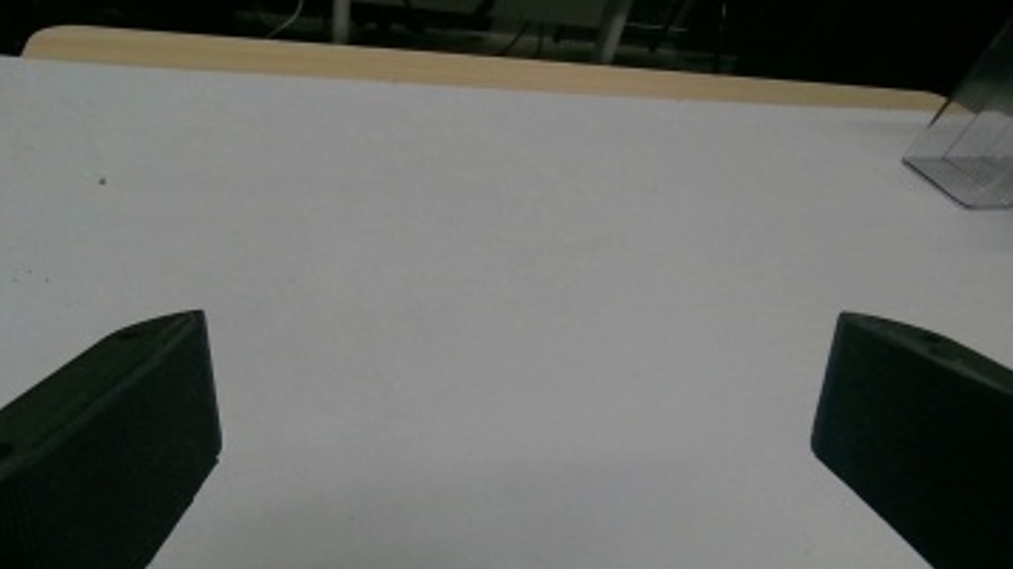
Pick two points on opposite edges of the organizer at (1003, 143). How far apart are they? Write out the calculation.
True size ≈ 9.7 cm
Edge pixels: (990, 46), (990, 206)
Size in pixels = 206 − 46 = 160 px
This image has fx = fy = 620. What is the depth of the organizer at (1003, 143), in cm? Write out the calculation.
Depth = focal length × true size ÷ size in pixels = 620 × 9.7 ÷ 160 = 37.6 cm
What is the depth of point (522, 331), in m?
0.24
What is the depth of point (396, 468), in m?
0.18
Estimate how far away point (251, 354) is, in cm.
20.4
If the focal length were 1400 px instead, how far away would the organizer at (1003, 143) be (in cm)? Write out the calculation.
Depth = focal length × true size ÷ size in pixels = 1400 × 9.7 ÷ 160 = 84.9 cm
